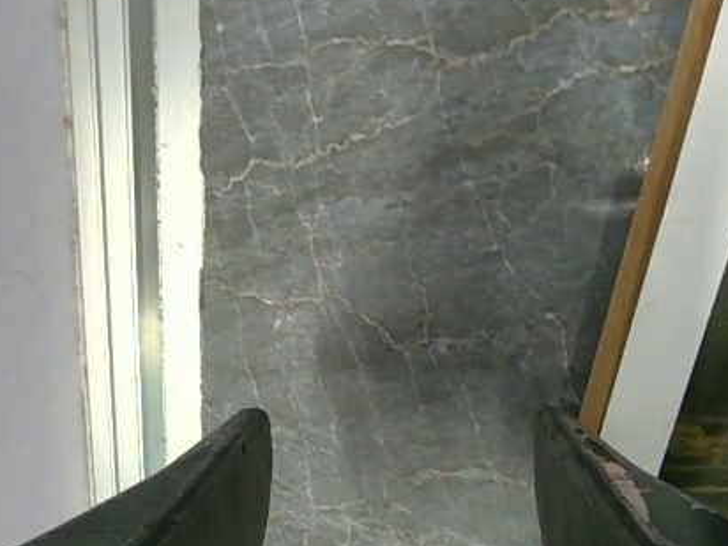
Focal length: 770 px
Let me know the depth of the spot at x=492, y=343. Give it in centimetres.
Around 15.0 cm.
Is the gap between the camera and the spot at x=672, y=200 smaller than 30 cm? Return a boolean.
true
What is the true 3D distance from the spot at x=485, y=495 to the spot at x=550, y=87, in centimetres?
Looks like 8.3 cm.
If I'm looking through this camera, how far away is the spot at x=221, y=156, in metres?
Estimated at 0.168 m.
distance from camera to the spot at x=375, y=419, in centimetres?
Looks like 16.5 cm.
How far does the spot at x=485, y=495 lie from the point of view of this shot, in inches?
Looks like 6.2 in.
